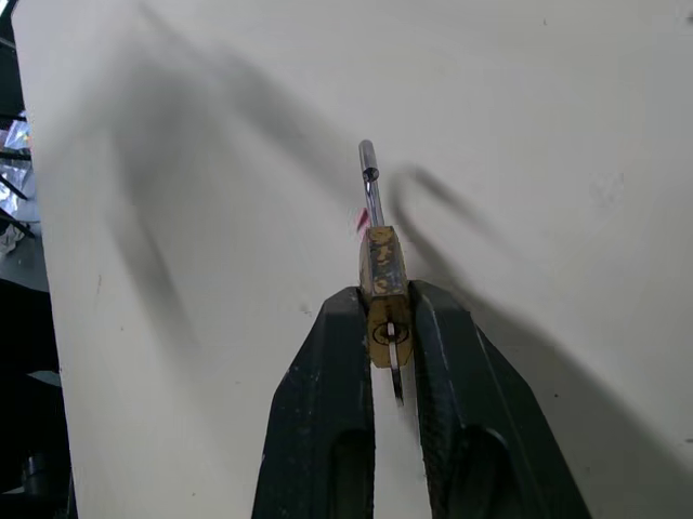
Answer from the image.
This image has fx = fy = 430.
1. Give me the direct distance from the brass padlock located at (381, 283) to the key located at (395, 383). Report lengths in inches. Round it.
~1 in
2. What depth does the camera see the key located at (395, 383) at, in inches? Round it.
~4 in
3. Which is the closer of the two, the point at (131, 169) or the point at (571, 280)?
the point at (571, 280)
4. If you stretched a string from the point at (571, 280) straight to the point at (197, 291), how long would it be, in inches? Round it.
~5 in
